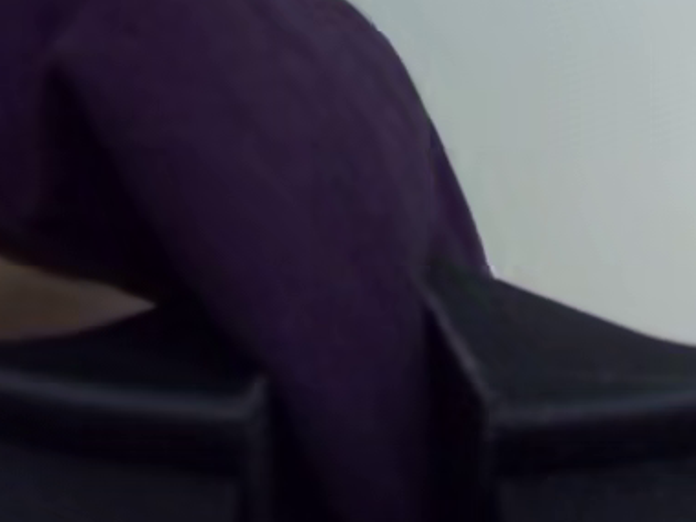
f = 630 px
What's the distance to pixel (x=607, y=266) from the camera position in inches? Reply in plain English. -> Depth: 14.5 in.
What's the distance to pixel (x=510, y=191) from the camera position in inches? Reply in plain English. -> Depth: 14.4 in.
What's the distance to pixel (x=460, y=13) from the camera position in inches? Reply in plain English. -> Depth: 13.1 in.
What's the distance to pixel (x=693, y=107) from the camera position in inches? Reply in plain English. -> Depth: 12.5 in.
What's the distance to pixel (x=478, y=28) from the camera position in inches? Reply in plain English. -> Depth: 13.2 in.
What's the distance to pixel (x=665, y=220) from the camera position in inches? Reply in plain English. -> Depth: 13.7 in.
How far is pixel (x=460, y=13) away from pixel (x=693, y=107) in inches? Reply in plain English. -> Estimated: 5.9 in.
